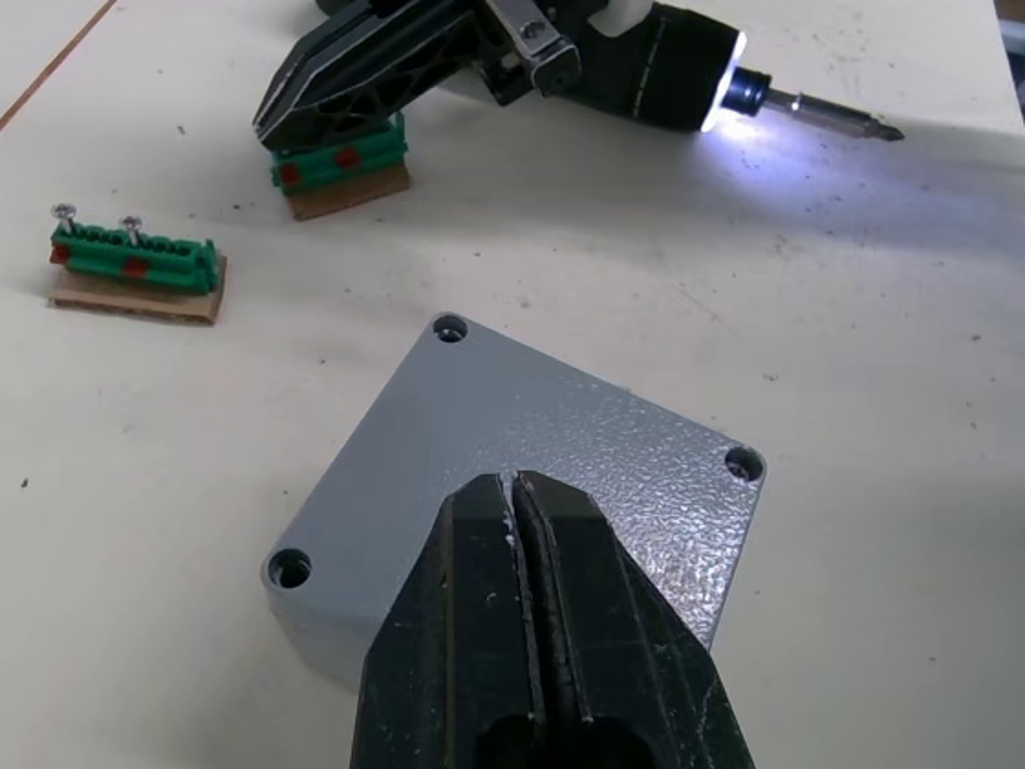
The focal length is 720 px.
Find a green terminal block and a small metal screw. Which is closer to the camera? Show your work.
Green terminal block: pixel (299, 173), depth ≈ 24.2 cm
Small metal screw: pixel (63, 211), depth ≈ 21.4 cm
Compare the depths: 21.4 < 24.2
Closer: small metal screw
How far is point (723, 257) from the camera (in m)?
0.25
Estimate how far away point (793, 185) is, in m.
0.28
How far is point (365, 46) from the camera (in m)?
0.22
